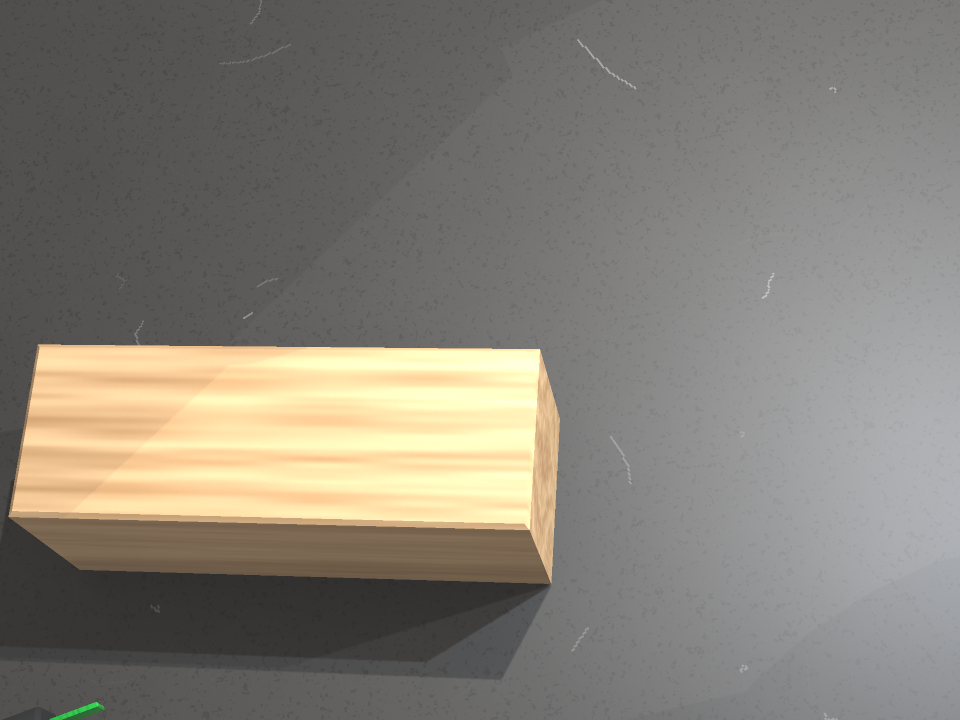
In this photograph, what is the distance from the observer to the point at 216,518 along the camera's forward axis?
507 mm

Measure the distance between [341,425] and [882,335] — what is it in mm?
181

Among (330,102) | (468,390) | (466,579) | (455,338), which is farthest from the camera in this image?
(330,102)

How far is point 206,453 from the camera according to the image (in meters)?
0.51

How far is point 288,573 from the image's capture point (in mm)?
559

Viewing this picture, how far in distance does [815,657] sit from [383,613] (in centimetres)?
13.5

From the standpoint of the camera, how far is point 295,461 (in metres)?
0.51

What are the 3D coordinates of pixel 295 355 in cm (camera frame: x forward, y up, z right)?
(52.2, 0.1, -5.5)

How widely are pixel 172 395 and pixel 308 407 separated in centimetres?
4.2

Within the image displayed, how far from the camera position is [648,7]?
623 mm

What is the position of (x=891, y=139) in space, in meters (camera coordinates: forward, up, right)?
(0.591, 0.074, 0.139)

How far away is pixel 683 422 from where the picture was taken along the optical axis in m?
0.56

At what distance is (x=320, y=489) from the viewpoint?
0.51 metres

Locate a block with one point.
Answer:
(292, 461)

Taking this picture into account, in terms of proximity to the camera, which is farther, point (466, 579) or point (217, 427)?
point (466, 579)

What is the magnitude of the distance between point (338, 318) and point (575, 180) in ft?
0.31

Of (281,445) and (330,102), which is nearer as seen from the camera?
(281,445)

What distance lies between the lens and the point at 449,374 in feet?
1.68
